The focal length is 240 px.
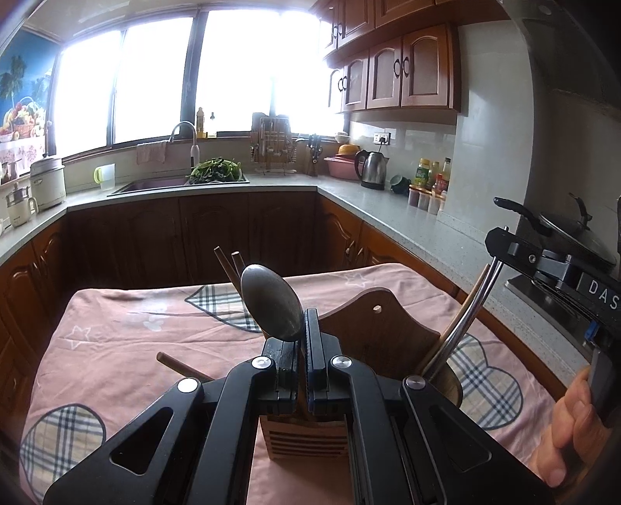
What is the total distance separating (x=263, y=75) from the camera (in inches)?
57.87

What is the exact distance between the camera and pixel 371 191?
1.225 m

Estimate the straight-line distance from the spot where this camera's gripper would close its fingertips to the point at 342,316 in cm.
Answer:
4.7

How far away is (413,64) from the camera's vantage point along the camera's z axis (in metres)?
0.725

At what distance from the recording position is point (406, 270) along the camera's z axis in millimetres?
548

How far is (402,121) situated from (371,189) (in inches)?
19.37

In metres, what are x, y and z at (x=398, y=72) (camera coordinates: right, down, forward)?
(0.467, -0.851, 0.807)

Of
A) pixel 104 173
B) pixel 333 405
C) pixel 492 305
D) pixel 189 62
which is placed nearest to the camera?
pixel 333 405

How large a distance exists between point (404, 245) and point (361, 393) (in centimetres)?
64.4

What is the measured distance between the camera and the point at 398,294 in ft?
1.510

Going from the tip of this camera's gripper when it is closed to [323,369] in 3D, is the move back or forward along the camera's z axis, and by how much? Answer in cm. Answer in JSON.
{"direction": "back", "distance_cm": 5.6}

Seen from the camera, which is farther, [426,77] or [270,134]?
[270,134]

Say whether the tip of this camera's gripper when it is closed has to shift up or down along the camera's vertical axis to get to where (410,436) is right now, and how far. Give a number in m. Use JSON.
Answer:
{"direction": "down", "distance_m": 0.016}

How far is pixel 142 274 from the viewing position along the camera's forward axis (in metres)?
1.121

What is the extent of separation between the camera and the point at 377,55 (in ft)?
2.982

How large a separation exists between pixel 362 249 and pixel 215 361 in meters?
0.698

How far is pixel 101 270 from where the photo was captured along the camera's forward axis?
1.015 metres

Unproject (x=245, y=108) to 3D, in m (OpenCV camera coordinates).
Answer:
(-0.402, -1.108, 1.548)

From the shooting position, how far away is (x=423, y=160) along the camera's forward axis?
1.080 m

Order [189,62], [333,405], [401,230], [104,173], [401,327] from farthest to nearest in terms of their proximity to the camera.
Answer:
[189,62], [104,173], [401,230], [401,327], [333,405]

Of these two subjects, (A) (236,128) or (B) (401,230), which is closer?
(B) (401,230)

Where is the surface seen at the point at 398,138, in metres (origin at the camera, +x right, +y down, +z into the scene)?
(0.628, -0.735, 1.293)

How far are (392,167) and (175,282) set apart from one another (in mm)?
1474

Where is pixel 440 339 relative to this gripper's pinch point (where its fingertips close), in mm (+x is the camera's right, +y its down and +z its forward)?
(117, 35, 34)

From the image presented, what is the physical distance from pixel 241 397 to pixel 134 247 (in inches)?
51.31

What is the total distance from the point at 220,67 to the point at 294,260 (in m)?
1.576

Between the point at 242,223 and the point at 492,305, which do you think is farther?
the point at 242,223
